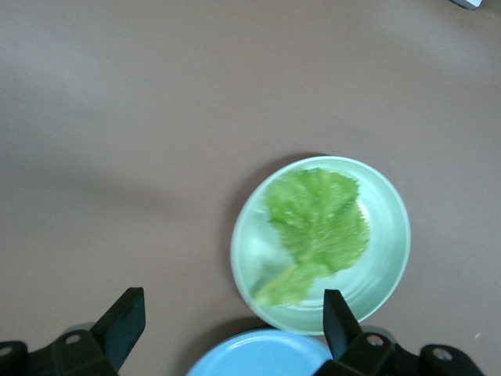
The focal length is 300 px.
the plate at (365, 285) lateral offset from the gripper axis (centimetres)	14.1 to the right
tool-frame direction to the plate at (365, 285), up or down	down
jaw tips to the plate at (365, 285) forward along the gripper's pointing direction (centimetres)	18.2
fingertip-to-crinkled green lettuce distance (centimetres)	18.4
